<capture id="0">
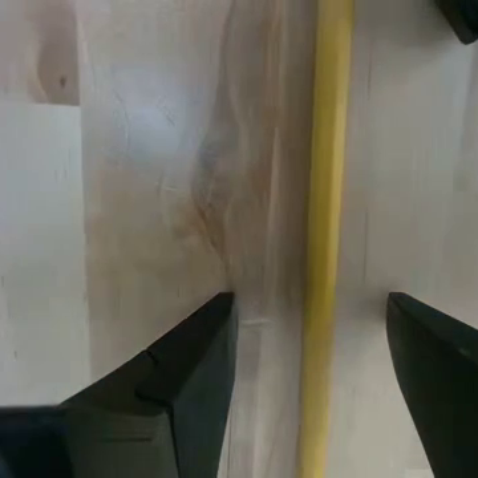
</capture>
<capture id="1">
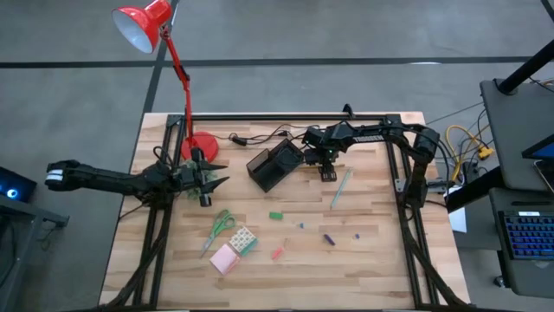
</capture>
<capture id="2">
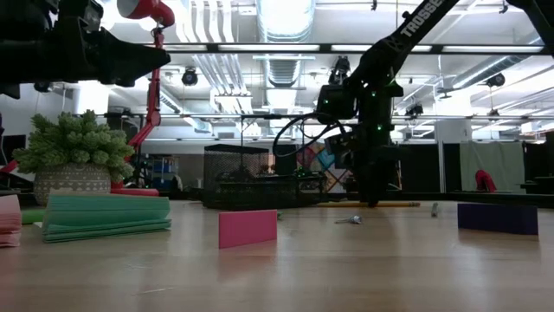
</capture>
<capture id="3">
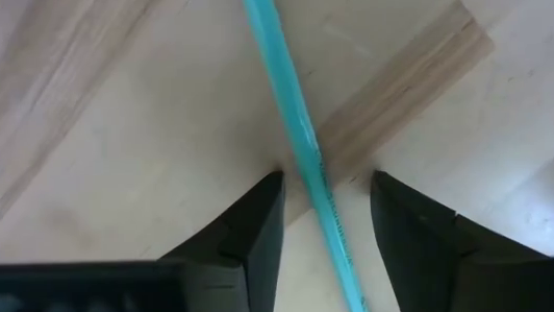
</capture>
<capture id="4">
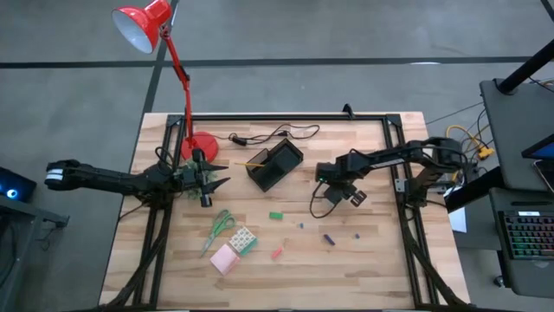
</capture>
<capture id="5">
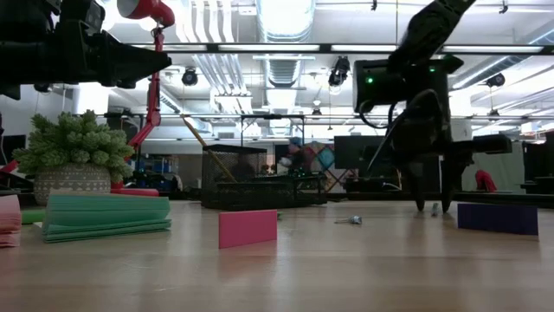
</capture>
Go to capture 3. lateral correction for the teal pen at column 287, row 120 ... left
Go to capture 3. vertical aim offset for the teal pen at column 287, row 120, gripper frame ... 2.2 centimetres up
